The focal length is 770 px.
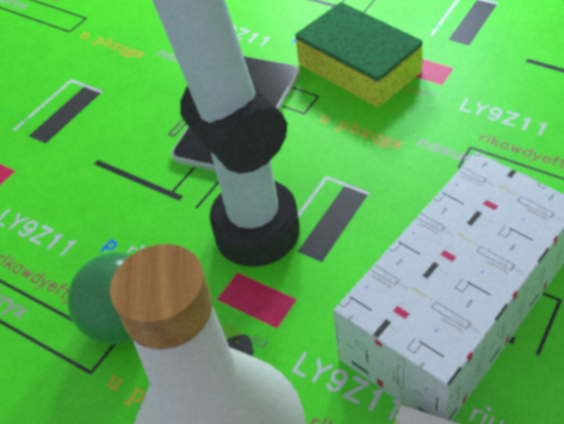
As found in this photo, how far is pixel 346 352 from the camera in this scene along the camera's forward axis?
0.547 meters

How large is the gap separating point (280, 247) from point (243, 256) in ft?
0.097

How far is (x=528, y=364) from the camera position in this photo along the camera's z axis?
54.4cm

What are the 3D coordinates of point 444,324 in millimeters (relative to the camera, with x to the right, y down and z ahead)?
(105, 72, 498)

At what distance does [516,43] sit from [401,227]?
268 millimetres

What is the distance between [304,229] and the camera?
644 millimetres

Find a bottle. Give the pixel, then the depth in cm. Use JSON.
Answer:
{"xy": [206, 401], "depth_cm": 28.8}

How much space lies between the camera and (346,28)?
2.458 ft

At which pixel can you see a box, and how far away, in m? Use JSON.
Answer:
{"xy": [456, 286], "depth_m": 0.515}

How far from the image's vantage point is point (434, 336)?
49.3 cm

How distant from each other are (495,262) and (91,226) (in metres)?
0.344

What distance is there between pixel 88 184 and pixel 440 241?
333 millimetres

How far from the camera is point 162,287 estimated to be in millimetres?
252

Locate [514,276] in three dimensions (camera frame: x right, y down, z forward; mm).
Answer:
(157, 44, 514)

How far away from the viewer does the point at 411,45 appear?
28.38 inches

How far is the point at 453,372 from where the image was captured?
0.476 m
